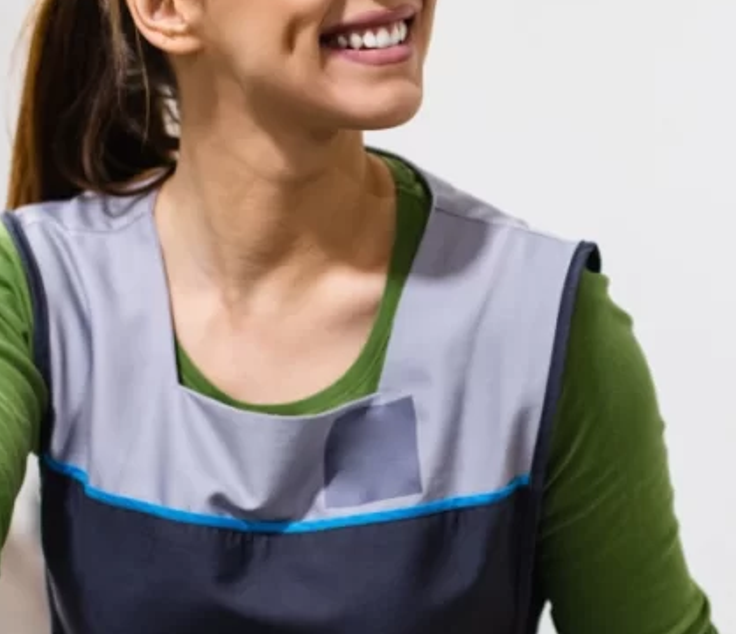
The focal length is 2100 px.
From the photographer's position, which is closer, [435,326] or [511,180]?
[435,326]

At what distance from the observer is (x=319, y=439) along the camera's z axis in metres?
1.30

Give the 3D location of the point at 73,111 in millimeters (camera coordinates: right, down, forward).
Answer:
(-220, -153, 1557)

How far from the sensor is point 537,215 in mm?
2696

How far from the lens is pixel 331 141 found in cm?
138

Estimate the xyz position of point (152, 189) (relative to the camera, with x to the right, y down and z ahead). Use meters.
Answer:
(-0.15, -0.09, 1.49)

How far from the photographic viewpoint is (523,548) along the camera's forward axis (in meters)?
1.33

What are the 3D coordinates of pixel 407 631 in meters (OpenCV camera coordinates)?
(0.02, 0.19, 1.28)

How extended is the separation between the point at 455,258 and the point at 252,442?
19 cm

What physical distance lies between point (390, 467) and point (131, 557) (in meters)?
0.17

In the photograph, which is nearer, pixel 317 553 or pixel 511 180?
pixel 317 553

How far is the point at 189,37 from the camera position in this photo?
1.40m

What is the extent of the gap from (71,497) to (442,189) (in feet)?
1.09

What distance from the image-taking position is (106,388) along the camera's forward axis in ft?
4.38

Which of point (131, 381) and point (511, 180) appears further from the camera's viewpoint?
point (511, 180)

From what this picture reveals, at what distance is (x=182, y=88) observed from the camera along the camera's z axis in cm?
145

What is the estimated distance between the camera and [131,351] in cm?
135

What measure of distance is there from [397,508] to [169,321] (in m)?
0.20

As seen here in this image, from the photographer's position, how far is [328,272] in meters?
1.39

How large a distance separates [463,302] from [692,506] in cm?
108

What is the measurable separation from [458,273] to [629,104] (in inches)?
44.0
